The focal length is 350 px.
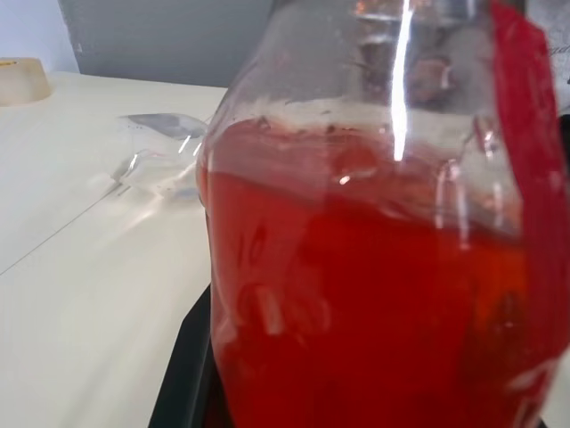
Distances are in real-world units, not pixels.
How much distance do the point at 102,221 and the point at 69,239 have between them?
0.027m

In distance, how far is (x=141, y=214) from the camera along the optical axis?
28.5 centimetres

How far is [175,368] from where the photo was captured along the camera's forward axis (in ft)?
0.202

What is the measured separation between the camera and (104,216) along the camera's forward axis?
0.929ft

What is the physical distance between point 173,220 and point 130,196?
5.9 centimetres

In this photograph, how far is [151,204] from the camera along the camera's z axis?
0.974 feet

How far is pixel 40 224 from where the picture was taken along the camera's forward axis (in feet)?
0.895

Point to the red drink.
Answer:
(357, 285)

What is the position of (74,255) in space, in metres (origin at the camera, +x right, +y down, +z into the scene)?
(-0.149, 0.028, 0.243)

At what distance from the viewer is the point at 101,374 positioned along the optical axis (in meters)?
0.170

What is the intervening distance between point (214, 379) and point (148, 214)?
24.5cm

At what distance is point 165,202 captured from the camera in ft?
0.983

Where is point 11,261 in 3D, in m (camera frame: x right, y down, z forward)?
(-0.190, 0.031, 0.236)

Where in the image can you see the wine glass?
[158,153]

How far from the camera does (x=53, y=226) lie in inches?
10.67
